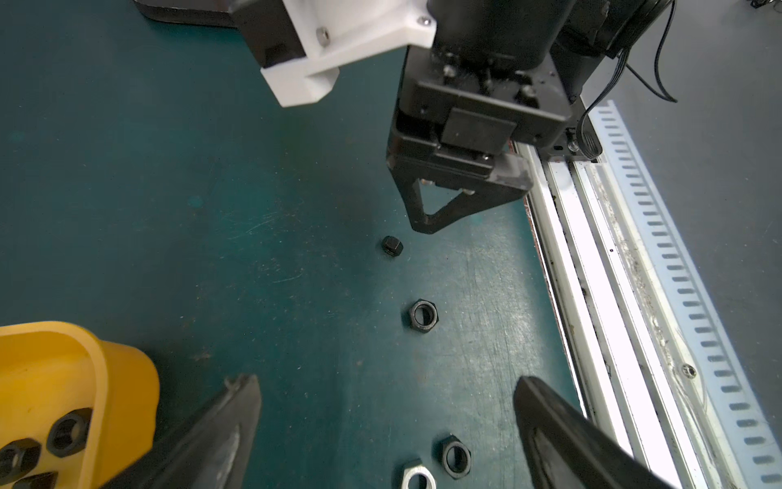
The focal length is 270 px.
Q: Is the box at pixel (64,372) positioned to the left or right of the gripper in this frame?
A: left
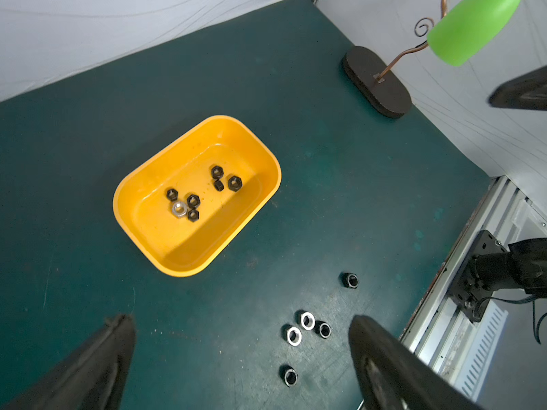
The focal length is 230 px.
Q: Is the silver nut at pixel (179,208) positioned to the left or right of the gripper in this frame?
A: left
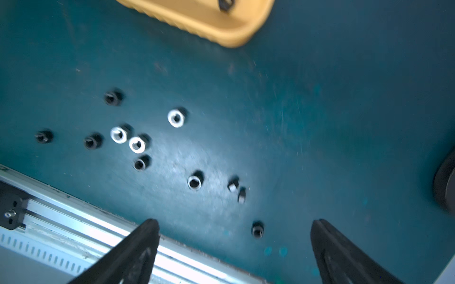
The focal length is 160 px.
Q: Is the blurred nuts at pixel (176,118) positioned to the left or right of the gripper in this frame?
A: left
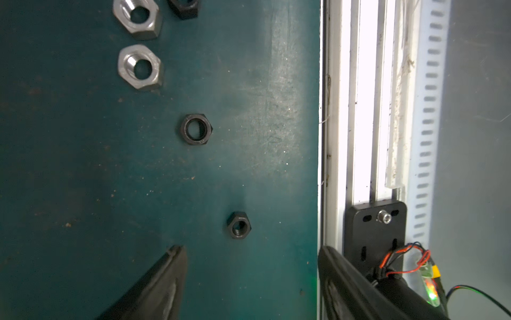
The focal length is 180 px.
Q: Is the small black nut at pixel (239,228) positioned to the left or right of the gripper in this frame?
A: left
